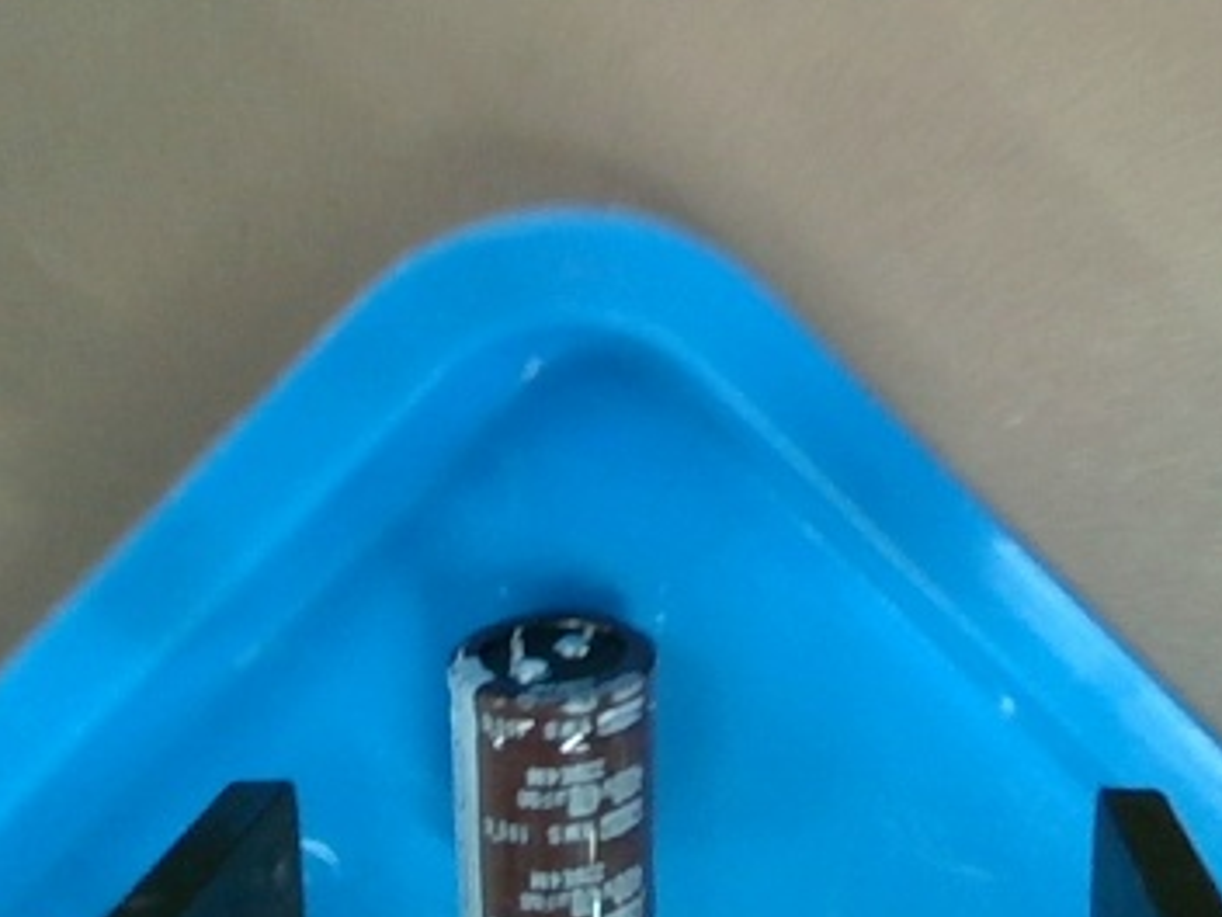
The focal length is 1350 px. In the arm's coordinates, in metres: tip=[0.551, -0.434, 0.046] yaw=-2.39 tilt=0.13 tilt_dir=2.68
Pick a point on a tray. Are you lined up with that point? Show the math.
Tray: at (567, 408)
Going straight down, the gripper lands at: (702, 688)
Offset right in the picture ≈ -0.019 m
Offset up in the picture ≈ 0.046 m
Picture right, in the arm's axes = (cos(yaw), sin(yaw)) = (cos(-2.39), sin(-2.39)) = (-0.731, -0.683)
Picture up, in the arm's axes = (-sin(yaw), cos(yaw)) = (0.683, -0.731)
Move = offset right · picture right + offset up · picture up = -0.019 · (-0.731, -0.683) + 0.046 · (0.683, -0.731) = (0.045, -0.021) m
Target = tip + move = (0.551, -0.434) + (0.045, -0.021) = (0.596, -0.455) m
Length of the move = √(0.045² + (-0.021)²) = 0.050 m
Lined up (within 0.02 m)? 0.050 ≥ 0.02, so no
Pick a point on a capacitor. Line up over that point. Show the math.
Capacitor: at (550, 692)
Going straight down, the gripper lands at: (702, 688)
Offset right in the picture ≈ -0.020 m
Offset up in the picture ≈ 0.014 m
Picture right, in the arm's axes = (cos(yaw), sin(yaw)) = (cos(-2.39), sin(-2.39)) = (-0.731, -0.683)
Picture up, in the arm's axes = (-sin(yaw), cos(yaw)) = (0.683, -0.731)
Move = offset right · picture right + offset up · picture up = -0.020 · (-0.731, -0.683) + 0.014 · (0.683, -0.731) = (0.024, 0.003) m
Target = tip + move = (0.551, -0.434) + (0.024, 0.003) = (0.575, -0.431) m
Length of the move = √(0.024² + 0.003²) = 0.024 m
Lined up already (within 0.02 m)? 0.024 ≥ 0.02, so no
